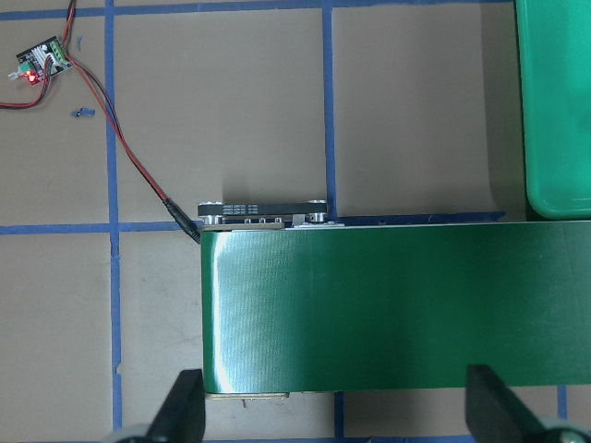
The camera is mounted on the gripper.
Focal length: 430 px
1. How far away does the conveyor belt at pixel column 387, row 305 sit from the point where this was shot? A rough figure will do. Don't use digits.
Thirty-nine centimetres.
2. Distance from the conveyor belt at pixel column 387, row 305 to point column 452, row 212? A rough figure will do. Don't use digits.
Fourteen centimetres.
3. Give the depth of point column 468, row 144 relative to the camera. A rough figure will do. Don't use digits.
Forty-six centimetres.
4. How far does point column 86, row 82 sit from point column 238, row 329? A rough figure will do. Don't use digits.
Thirty-two centimetres.
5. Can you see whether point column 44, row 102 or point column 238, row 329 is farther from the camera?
Point column 44, row 102.
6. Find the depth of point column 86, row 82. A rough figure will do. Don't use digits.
Forty-seven centimetres.
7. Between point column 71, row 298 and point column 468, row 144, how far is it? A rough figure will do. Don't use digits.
Forty-six centimetres.
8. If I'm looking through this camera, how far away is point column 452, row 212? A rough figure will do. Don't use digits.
Forty-six centimetres.
